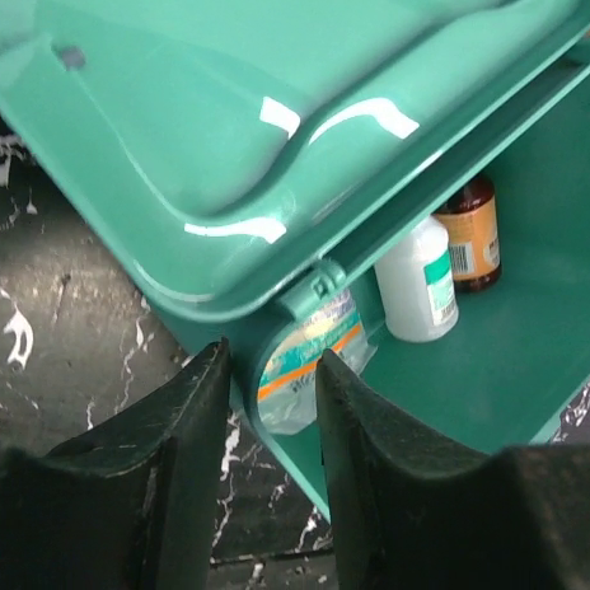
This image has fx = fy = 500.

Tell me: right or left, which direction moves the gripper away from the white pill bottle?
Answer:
left
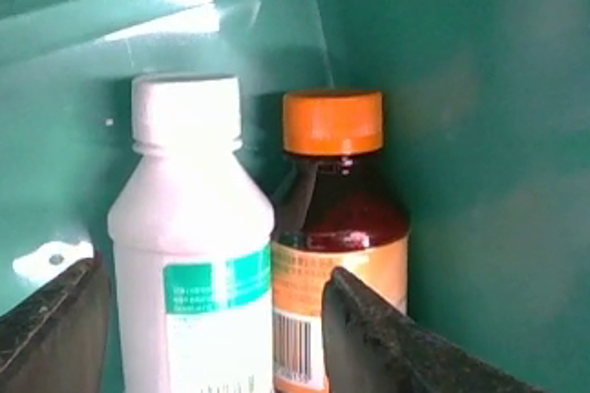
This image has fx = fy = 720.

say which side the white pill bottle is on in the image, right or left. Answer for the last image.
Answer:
left
